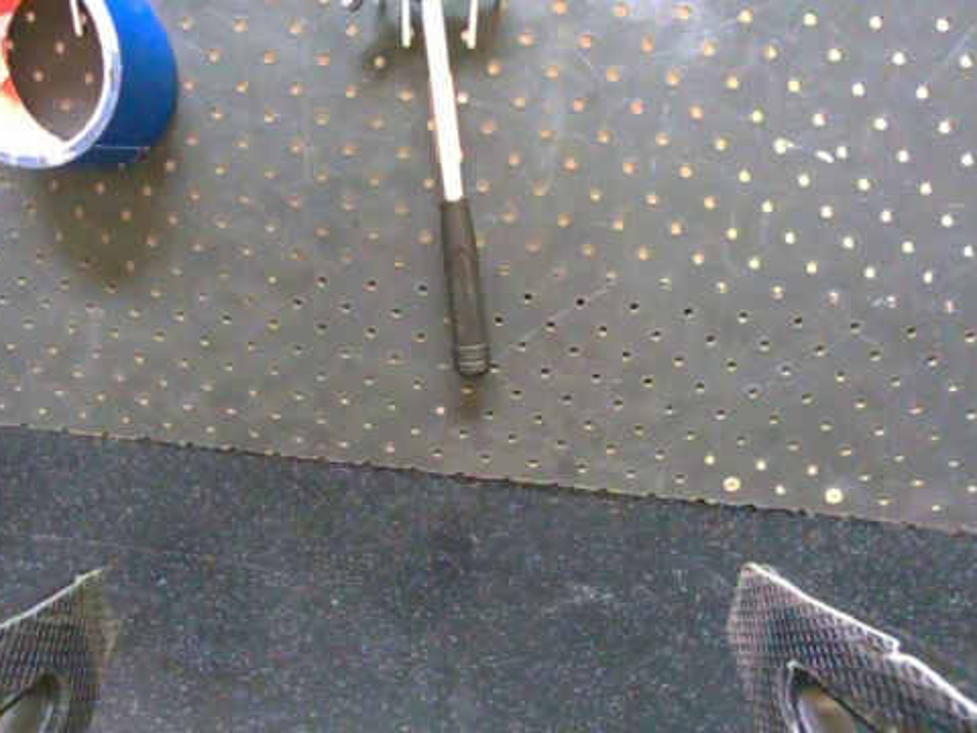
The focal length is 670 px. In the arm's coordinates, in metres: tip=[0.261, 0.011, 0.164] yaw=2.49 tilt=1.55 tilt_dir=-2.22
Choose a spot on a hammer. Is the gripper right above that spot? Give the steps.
Hammer: pixel (448, 184)
Spot straight below the gripper: below the image
Offset right in the image: about 0.006 m
Offset up in the image: about 0.230 m
Image right, in the arm's axes = (cos(yaw), sin(yaw)) = (cos(2.49), sin(2.49)) = (-0.795, 0.606)
Image up, in the arm's axes = (-sin(yaw), cos(yaw)) = (-0.606, -0.795)
Move = offset right * image right + offset up * image up = 0.006 * (-0.795, 0.606) + 0.230 * (-0.606, -0.795) = (-0.144, -0.179) m
Goal = tip + move = (0.261, 0.011) + (-0.144, -0.179) = (0.117, -0.168) m
Distance to move = sqrt((-0.144)^2 + (-0.179)^2) = 0.230 m
Lined up (within 0.02 m)? 0.230 >= 0.02, so no
